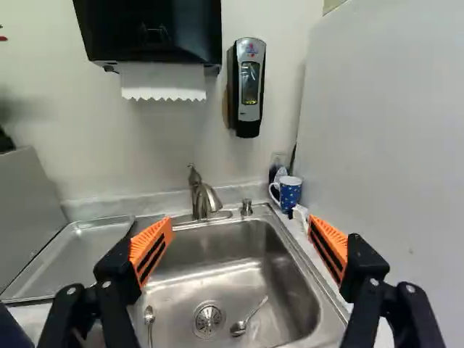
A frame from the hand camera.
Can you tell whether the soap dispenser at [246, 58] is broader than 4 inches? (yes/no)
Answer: yes
